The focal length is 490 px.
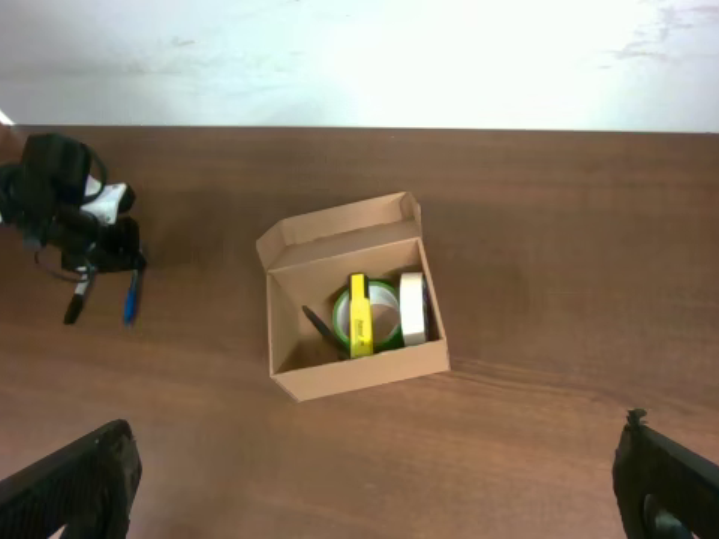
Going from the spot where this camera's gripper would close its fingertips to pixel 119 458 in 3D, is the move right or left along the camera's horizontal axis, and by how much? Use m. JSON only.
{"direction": "left", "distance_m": 0.048}

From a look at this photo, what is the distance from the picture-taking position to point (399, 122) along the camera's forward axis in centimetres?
81.3

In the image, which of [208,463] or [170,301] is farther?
[170,301]

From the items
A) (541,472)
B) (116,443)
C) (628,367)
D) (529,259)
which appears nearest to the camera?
(116,443)

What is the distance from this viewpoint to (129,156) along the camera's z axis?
921mm

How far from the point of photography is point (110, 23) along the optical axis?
75.9 cm

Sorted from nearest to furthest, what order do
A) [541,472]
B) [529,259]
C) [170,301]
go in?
[541,472]
[529,259]
[170,301]

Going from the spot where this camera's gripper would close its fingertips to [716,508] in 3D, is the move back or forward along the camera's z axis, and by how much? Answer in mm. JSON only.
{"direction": "back", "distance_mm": 30}

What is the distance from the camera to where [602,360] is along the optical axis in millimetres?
557

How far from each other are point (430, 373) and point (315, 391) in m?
0.14

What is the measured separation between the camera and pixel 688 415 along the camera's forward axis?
1.671ft

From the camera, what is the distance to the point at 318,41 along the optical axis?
27.90 inches

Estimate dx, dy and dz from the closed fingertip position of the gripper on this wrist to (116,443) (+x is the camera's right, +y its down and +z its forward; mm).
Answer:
(-48, -3, -5)

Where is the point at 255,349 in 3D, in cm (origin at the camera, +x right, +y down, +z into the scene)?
(-13.9, 10.8, 66.1)

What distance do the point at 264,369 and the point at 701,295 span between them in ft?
1.82

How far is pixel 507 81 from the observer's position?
2.285 feet

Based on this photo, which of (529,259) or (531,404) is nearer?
(531,404)

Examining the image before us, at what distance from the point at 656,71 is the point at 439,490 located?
60.2 centimetres

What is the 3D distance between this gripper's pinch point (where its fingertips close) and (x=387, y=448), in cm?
49.6

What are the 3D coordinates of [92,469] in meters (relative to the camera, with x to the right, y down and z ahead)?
(-0.044, 0.033, 0.082)

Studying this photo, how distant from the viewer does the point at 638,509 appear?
0.09m

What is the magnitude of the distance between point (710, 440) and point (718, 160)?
0.40m

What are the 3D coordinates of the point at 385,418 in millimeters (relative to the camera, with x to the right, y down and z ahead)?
(32, 177, 577)

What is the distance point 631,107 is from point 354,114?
0.42 meters

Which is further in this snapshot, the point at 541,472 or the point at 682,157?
the point at 682,157

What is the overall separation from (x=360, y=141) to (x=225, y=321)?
1.207ft

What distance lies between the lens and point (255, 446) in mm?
592
